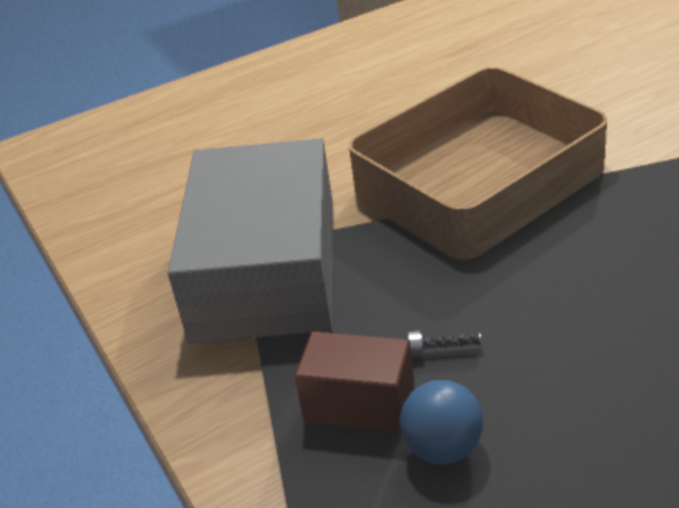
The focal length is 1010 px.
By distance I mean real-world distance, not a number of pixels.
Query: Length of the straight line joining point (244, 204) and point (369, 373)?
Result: Approximately 15.4cm.
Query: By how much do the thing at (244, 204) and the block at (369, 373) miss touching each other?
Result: Approximately 3.8cm.
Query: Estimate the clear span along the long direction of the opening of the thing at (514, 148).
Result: Approximately 14.6cm.
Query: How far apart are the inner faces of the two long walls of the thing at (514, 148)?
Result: Approximately 11.7cm.
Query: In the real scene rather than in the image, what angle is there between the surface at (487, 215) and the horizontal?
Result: Approximately 90°.
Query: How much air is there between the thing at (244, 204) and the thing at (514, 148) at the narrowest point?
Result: Approximately 1.8cm.
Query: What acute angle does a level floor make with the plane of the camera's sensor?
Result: Approximately 51°.
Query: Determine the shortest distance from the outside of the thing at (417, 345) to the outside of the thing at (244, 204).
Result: Approximately 5.0cm.
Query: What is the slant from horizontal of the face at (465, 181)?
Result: Approximately 0°.
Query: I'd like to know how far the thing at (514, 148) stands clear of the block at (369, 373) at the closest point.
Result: Approximately 11.4cm.
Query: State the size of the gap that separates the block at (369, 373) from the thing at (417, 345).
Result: Approximately 1.8cm.
